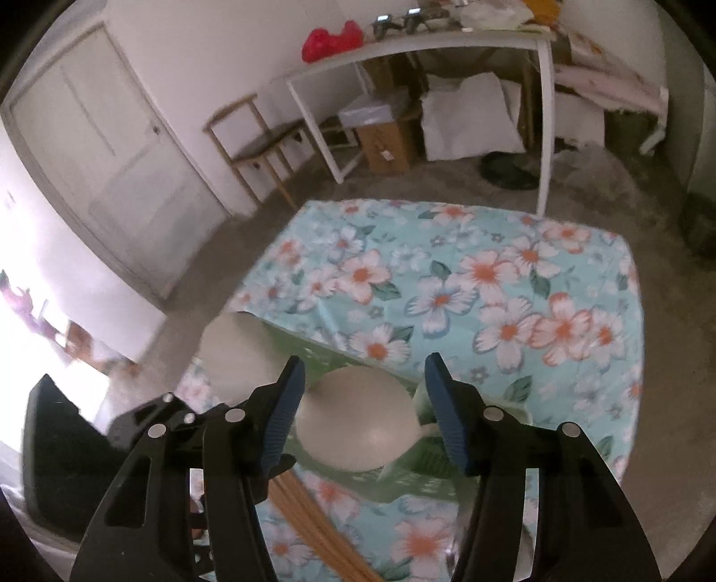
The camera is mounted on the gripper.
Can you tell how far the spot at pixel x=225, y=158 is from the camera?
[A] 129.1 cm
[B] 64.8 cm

[A]

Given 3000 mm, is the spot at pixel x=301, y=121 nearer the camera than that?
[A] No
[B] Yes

[B]

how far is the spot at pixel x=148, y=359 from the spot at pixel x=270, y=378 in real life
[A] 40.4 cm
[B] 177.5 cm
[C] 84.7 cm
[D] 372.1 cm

[B]

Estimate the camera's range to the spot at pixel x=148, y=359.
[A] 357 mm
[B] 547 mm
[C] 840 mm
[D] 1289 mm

[D]

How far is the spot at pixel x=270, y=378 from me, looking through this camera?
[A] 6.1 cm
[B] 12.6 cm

[B]

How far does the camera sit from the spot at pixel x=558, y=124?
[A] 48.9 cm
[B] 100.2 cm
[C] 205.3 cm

[B]

